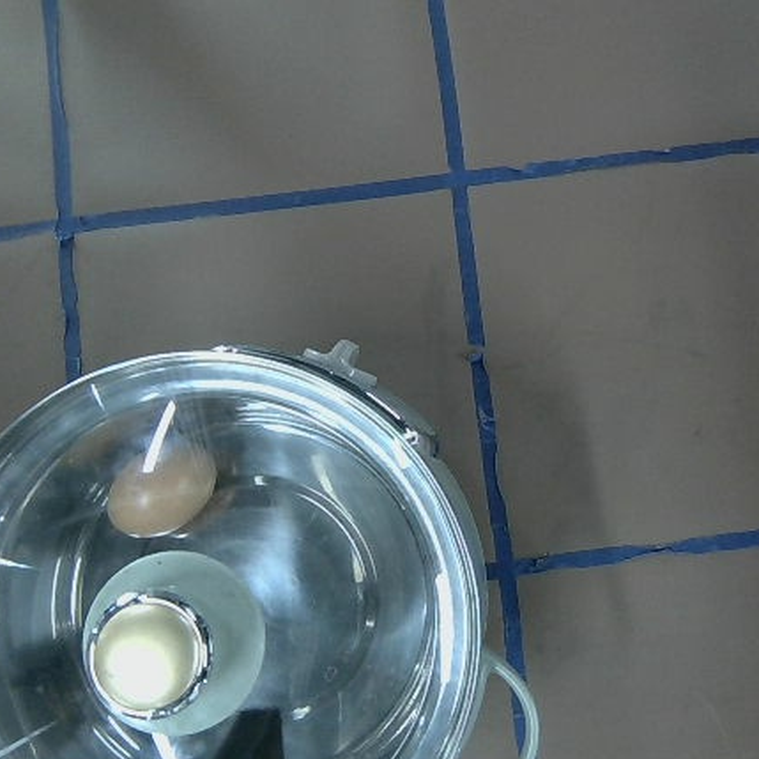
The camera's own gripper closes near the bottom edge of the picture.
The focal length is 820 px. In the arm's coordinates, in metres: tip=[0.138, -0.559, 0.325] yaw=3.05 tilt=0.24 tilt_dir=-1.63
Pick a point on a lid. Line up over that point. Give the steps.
Lid: pixel (207, 535)
Spot straight below the gripper: (495, 604)
Gap right in the image ≈ -0.152 m
Gap up in the image ≈ 0.042 m
Image right, in the arm's axes = (cos(yaw), sin(yaw)) = (cos(3.05), sin(3.05)) = (-0.996, 0.091)
Image up, in the arm's axes = (-sin(yaw), cos(yaw)) = (-0.091, -0.996)
Move = gap right × image right + gap up × image up = -0.152 × (-0.996, 0.091) + 0.042 × (-0.091, -0.996) = (0.148, -0.056) m
Target = tip + move = (0.138, -0.559) + (0.148, -0.056) = (0.286, -0.615) m
Distance to move = √(0.148² + (-0.056)²) = 0.158 m
Lined up before moving (within 0.02 m)? 0.158 ≥ 0.02, so no
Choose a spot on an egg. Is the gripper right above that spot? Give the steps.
Egg: pixel (161, 490)
Spot straight below the gripper: (495, 604)
Gap right in the image ≈ -0.167 m
Gap up in the image ≈ 0.064 m
Image right, in the arm's axes = (cos(yaw), sin(yaw)) = (cos(3.05), sin(3.05)) = (-0.996, 0.091)
Image up, in the arm's axes = (-sin(yaw), cos(yaw)) = (-0.091, -0.996)
Move = gap right × image right + gap up × image up = -0.167 × (-0.996, 0.091) + 0.064 × (-0.091, -0.996) = (0.161, -0.079) m
Target = tip + move = (0.138, -0.559) + (0.161, -0.079) = (0.299, -0.638) m
Distance to move = √(0.161² + (-0.079)²) = 0.179 m
Lined up (within 0.02 m)? 0.179 ≥ 0.02, so no
